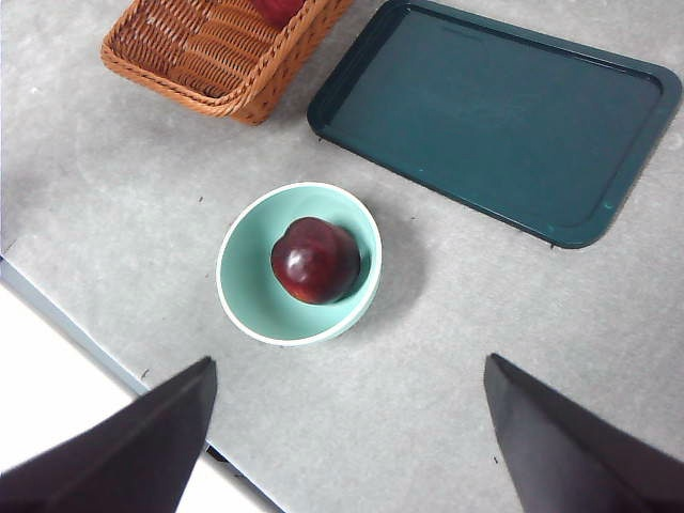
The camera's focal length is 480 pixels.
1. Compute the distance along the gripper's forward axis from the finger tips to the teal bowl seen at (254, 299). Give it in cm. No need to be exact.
The along-axis distance from the fingertips to the teal bowl works out to 23 centimeters.
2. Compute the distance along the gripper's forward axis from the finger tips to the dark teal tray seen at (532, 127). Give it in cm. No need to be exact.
The along-axis distance from the fingertips to the dark teal tray works out to 28 centimeters.
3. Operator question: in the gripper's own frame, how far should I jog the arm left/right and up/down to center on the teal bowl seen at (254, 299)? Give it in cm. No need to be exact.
The alignment correction needed for the teal bowl seen at (254, 299) in the gripper's frame is 7 centimeters to the left and 9 centimeters down.
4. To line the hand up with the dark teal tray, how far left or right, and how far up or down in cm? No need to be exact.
Depth aside, aligning with the dark teal tray needs a move of 14 centimeters to the right and 3 centimeters up.
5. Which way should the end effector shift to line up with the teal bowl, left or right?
With the gripper as reference, the teal bowl sits to the left.
